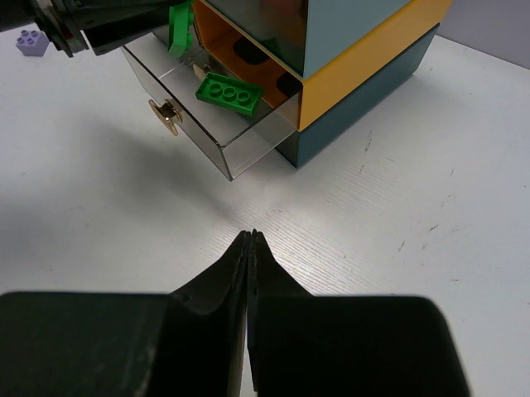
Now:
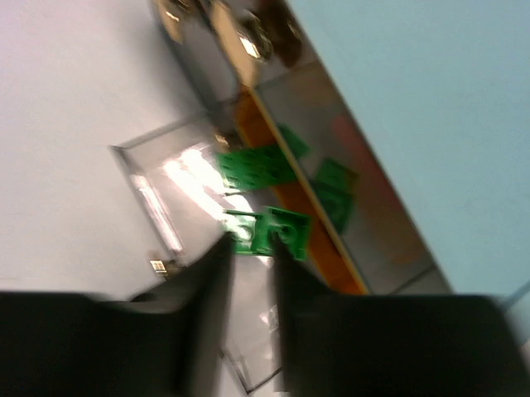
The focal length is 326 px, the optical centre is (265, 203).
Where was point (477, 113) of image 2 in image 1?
out of view
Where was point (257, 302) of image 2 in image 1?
[261, 189]
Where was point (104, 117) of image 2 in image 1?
[128, 97]
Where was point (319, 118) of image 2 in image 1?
out of view
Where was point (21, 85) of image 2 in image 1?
[75, 93]
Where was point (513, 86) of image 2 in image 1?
out of view
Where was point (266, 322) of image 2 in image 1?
[272, 203]
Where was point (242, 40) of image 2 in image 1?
out of view
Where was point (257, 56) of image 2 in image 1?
out of view
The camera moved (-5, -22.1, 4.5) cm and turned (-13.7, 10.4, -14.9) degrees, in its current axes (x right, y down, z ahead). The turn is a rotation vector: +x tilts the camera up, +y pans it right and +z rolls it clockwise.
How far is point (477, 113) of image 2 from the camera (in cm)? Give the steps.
Same point in image 1: out of view, so can't triangulate
Estimated depth ~ 13.0 cm
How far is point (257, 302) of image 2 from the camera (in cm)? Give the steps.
Same point in image 1: (261, 189)
Lens distortion: small
Corrected for the turn = (261, 189) rotated by (13.7, -10.4, 14.9) degrees = (215, 100)
Parallax in y = 100 - 302 = -202 px
Pixels from centre = 100 - 203 = -103 px
Depth = (focal length * move down - pixels from centre * move ahead) / parallax = (326 * (-22.1) - (-103) * 4.5) / (-202) = (-7204.6 - (-463.5)) / (-202) = -6741.1 / (-202) = 33.4 cm
